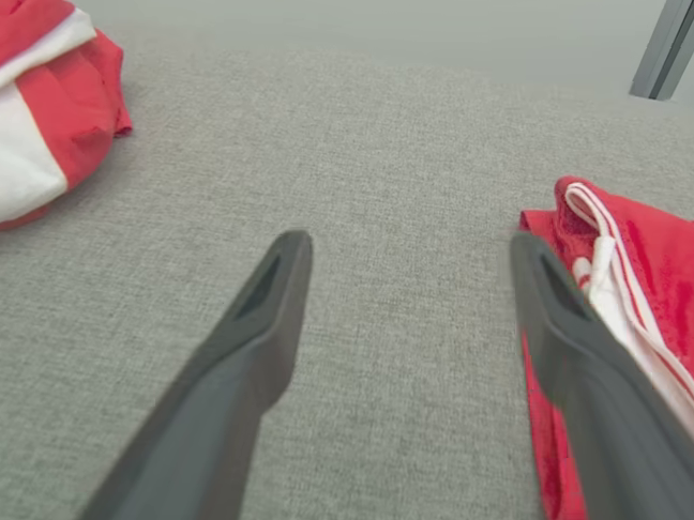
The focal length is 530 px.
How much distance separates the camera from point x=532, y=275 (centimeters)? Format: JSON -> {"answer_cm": 8.8}
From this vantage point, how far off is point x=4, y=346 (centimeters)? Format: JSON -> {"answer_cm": 19.0}
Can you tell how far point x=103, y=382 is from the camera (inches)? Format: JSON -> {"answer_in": 7.1}
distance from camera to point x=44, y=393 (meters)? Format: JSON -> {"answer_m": 0.178}
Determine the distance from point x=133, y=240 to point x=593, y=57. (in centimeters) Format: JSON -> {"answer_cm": 61.0}
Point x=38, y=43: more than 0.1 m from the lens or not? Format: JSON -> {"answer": true}
